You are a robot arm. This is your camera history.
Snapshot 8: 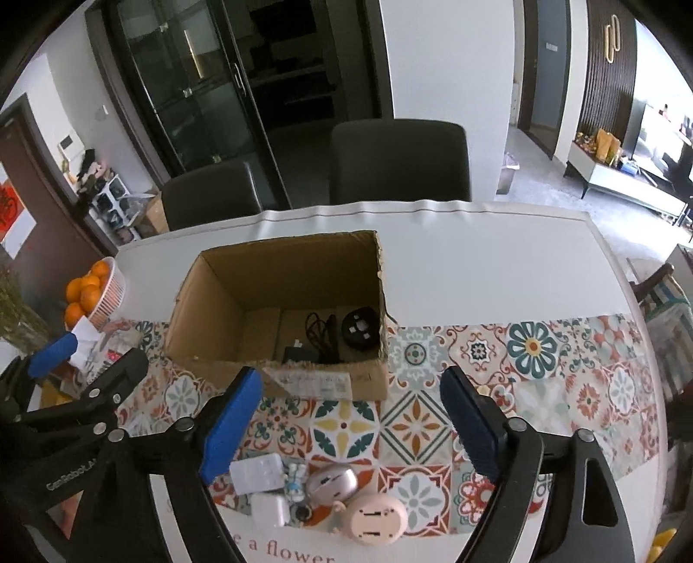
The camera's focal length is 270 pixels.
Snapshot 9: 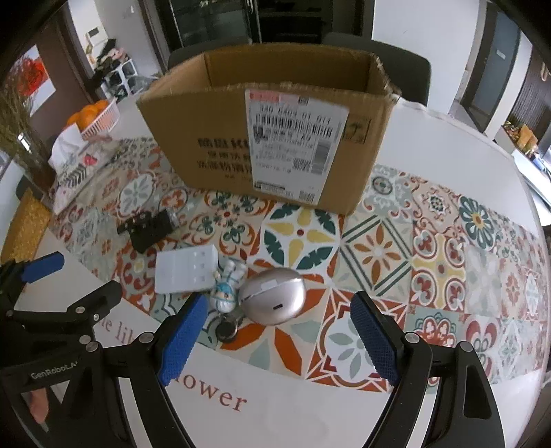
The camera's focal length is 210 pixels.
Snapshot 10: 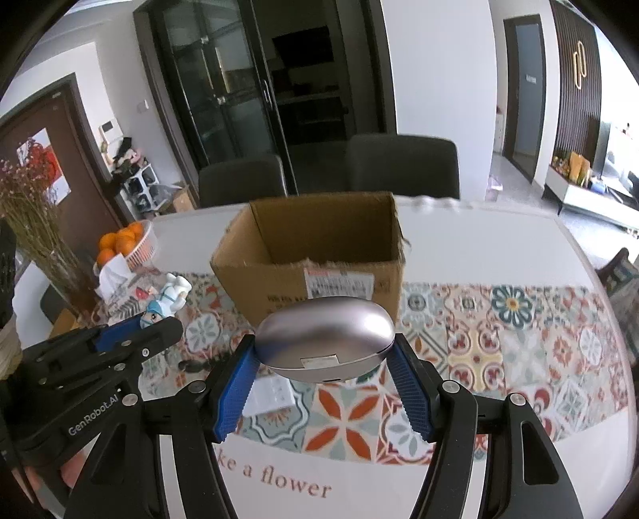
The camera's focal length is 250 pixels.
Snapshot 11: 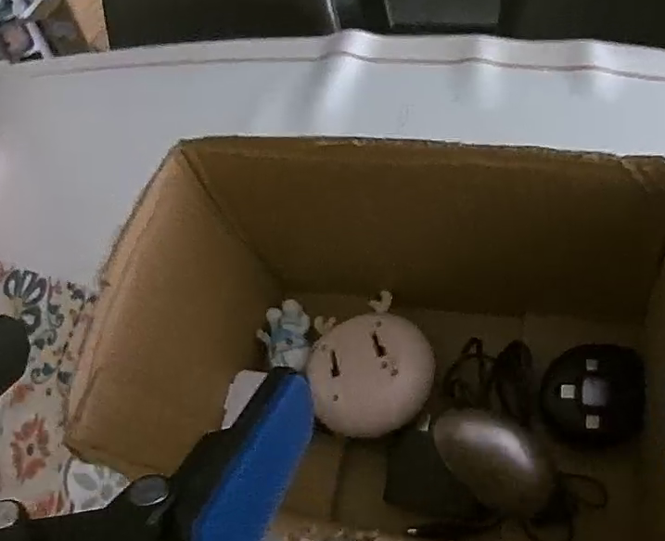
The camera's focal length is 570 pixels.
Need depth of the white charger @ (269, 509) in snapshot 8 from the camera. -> approx. 23.7 cm
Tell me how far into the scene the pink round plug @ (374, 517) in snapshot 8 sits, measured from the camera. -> approx. 21.7 cm
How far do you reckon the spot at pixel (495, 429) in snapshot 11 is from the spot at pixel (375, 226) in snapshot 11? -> approx. 11.2 cm
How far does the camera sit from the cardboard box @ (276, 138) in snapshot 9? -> approx. 16.3 cm
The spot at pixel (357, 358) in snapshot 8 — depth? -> approx. 35.0 cm
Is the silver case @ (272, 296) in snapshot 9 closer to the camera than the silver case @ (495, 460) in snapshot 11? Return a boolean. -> true
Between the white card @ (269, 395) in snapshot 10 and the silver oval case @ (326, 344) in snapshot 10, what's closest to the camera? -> the silver oval case
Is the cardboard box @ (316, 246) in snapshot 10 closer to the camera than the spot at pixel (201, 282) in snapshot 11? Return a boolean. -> false
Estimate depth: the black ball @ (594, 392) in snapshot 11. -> approx. 25.9 cm
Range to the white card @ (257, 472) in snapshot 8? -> approx. 27.6 cm
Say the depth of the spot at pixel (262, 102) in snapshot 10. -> approx. 125.1 cm
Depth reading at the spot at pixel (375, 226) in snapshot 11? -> approx. 27.8 cm
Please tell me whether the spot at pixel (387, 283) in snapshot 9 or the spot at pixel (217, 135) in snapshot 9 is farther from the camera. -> the spot at pixel (387, 283) in snapshot 9
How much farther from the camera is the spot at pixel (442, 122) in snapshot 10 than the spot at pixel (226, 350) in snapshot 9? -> 87.5 cm
